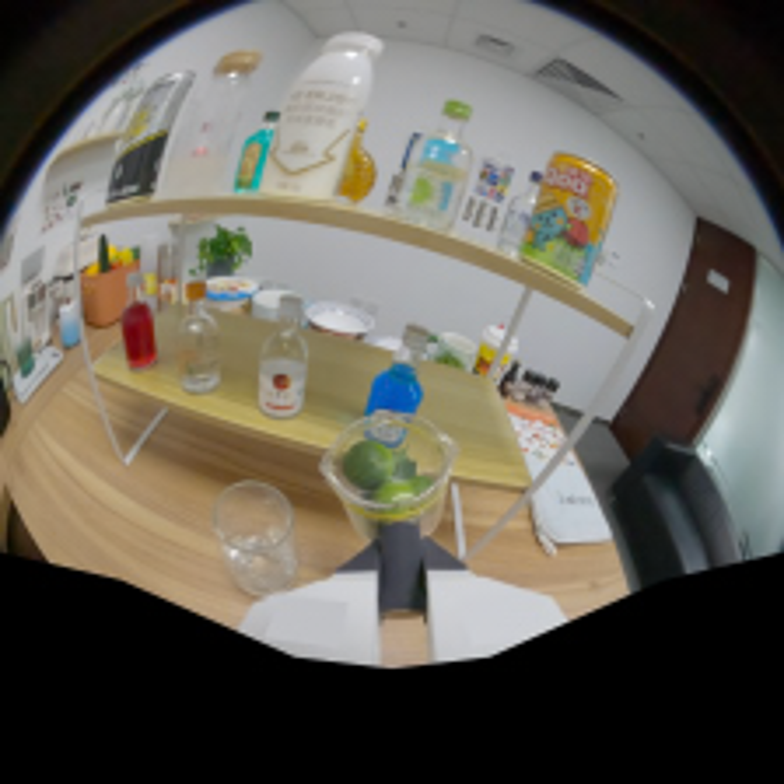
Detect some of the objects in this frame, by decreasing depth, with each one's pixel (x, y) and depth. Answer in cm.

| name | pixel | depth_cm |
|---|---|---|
| green potted plant | [225, 250] | 115.4 |
| white bowl | [327, 316] | 65.5 |
| clear drinking glass | [253, 523] | 25.2 |
| clear glass bottle | [519, 211] | 22.9 |
| clear glass bottle | [358, 176] | 22.7 |
| blue liquid bottle | [397, 390] | 22.3 |
| clear glass bottle | [285, 355] | 21.0 |
| clear glass bottle | [197, 334] | 20.5 |
| yellow tin can | [572, 215] | 14.0 |
| clear glass bottle | [439, 166] | 13.7 |

